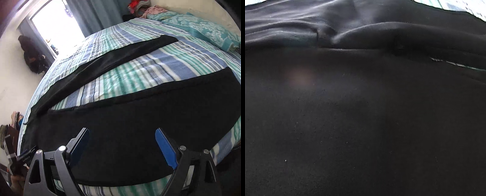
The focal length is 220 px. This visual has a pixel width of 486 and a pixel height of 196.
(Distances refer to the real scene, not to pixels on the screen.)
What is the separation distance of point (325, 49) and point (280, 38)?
41mm

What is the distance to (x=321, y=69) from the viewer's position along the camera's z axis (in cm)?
15.6

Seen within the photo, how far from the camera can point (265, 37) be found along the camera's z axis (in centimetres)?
17.2

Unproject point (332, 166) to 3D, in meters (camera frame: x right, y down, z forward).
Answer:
(-0.016, 0.035, 0.106)

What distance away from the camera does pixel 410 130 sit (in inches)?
5.14

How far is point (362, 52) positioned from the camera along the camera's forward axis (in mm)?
174

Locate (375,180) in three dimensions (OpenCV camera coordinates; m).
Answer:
(0.006, 0.041, 0.105)

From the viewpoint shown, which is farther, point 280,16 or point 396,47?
point 280,16

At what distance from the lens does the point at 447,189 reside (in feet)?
0.359

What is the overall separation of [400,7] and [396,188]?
245 mm

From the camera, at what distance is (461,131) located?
5.46 inches

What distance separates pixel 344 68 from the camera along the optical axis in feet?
0.521

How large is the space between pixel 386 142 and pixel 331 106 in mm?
40

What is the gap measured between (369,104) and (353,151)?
0.035 meters

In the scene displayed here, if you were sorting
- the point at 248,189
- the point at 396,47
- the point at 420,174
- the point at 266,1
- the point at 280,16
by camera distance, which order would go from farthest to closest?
the point at 266,1 > the point at 280,16 > the point at 396,47 > the point at 420,174 > the point at 248,189

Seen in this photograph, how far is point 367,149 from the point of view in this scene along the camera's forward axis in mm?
116

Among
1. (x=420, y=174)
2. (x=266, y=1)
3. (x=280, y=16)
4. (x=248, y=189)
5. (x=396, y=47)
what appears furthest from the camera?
(x=266, y=1)

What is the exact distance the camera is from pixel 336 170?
0.344 feet

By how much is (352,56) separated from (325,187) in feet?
0.339

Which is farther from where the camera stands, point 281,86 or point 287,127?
point 281,86

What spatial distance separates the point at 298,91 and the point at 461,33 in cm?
20.3

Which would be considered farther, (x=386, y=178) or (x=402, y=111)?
(x=402, y=111)

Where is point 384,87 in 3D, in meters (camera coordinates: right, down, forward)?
(0.013, -0.008, 0.151)
